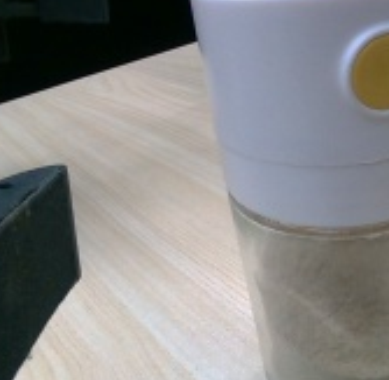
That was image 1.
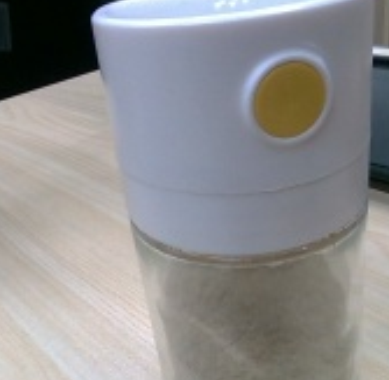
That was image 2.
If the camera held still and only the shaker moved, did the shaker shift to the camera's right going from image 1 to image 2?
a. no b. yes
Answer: a
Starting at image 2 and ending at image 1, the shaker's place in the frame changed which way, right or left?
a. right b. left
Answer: a
